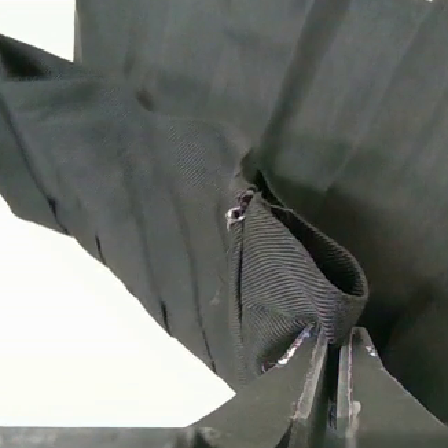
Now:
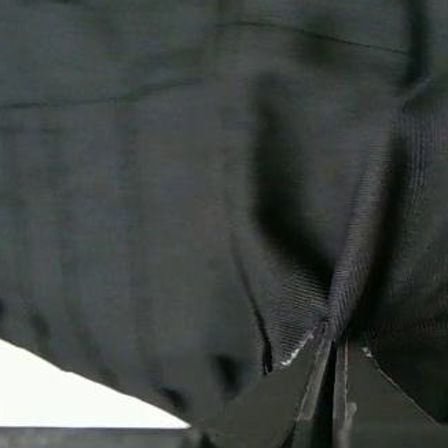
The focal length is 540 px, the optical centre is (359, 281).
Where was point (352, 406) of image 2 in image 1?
on the gripper
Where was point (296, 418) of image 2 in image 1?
on the gripper
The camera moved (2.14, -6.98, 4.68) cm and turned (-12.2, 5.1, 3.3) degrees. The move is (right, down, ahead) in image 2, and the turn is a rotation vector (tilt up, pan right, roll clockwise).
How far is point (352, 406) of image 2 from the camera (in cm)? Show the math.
Match in image 1: it moves with the camera, so can't triangulate
Depth by eye ≈ 9.0 cm
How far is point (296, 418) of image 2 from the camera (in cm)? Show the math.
Match in image 1: it moves with the camera, so can't triangulate
Depth by eye ≈ 8.5 cm
